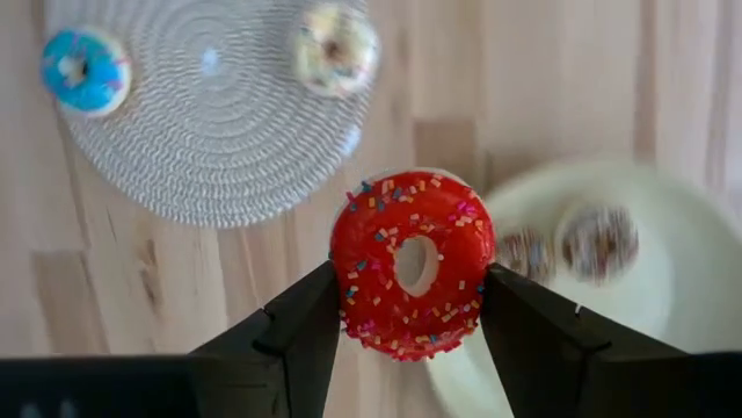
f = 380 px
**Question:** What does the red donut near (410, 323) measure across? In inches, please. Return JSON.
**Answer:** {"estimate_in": 1.5}

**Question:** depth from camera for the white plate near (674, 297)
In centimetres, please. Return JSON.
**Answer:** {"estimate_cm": 23.0}

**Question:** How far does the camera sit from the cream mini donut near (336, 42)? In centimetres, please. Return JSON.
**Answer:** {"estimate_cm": 19.7}

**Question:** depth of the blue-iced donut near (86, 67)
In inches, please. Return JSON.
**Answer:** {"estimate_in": 8.1}

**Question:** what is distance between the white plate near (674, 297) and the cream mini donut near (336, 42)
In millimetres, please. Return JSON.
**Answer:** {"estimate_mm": 251}

